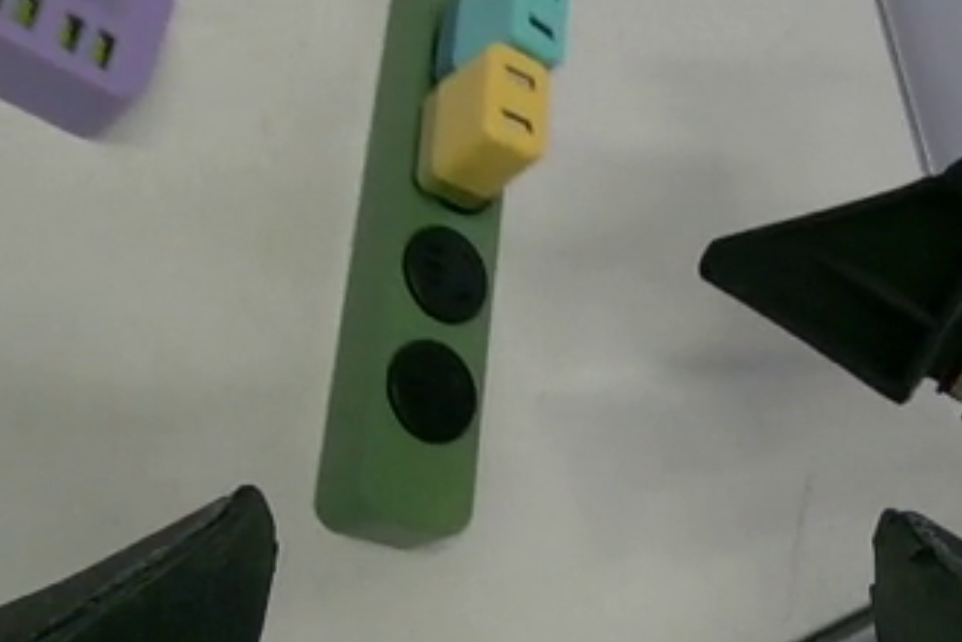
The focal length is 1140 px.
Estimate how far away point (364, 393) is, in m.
0.377
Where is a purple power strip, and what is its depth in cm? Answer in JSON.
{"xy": [33, 7], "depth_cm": 32.1}
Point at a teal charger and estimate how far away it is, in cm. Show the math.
Location: (512, 7)
Opposite edges: (443, 21), (567, 8)
Apparent size = sqrt((567 - 443)^2 + (21 - 8)^2) = 125 px
Actual size ≈ 4.7 cm
Distance = focal length * actual size / apparent size = 1140 * 4.7 / 125 = 42.9 cm
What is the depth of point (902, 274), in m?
0.332
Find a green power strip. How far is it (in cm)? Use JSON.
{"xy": [396, 486], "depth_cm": 37.3}
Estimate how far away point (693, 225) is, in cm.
57.2
